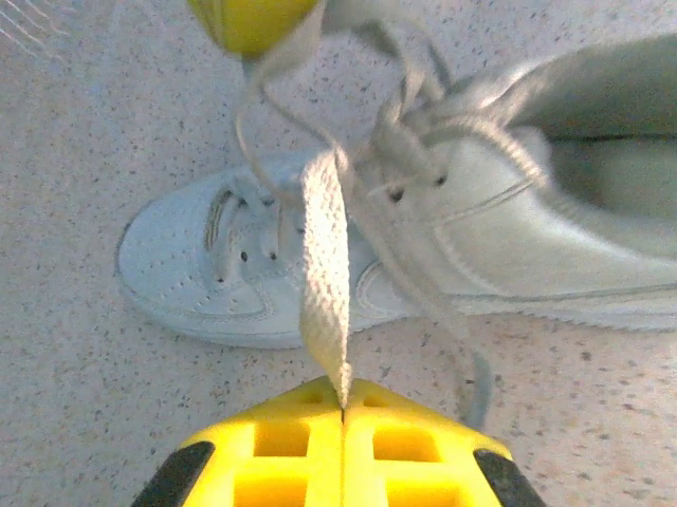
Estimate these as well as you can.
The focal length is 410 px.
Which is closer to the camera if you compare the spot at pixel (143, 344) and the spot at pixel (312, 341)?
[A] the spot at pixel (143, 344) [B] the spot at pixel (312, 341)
B
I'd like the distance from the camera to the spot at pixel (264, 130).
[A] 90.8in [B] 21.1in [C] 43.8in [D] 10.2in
D
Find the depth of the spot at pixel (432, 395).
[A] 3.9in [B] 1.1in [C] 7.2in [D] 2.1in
C
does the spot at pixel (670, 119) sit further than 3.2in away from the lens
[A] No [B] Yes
B
